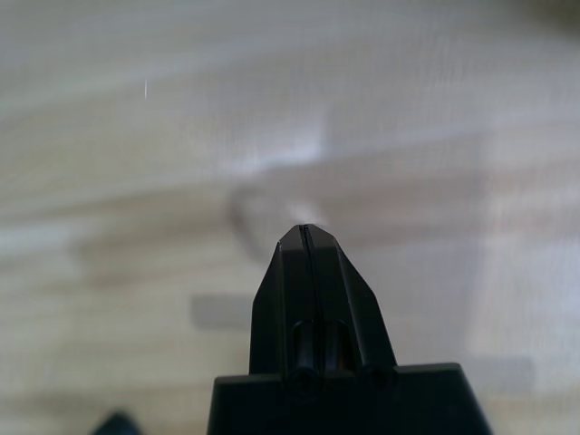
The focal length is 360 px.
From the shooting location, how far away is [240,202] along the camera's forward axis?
13.8cm

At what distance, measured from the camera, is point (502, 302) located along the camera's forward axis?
0.134 meters

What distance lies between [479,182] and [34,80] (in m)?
0.174

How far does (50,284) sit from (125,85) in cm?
9.2

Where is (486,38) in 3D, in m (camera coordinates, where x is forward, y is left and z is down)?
(0.118, -0.067, -0.060)

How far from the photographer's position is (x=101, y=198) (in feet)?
0.478

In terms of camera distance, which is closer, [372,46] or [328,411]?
[328,411]

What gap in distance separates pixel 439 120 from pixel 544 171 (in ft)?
0.134

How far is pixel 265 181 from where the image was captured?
0.136 meters

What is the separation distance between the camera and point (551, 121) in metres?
0.121

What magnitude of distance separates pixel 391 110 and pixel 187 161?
78 millimetres

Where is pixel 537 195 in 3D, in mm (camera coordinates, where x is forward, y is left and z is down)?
(126, -90, -8)

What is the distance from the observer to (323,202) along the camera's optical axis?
13.5 centimetres

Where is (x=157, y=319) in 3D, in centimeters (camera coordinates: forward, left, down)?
(15.1, 5.4, 4.4)

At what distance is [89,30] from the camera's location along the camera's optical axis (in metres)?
0.133

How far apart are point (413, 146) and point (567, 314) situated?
0.086 m

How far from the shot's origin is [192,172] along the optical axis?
0.138 m

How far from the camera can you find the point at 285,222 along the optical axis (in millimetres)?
138

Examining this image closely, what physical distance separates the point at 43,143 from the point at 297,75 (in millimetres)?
107

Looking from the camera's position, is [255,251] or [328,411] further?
[255,251]

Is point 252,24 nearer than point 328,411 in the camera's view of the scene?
No
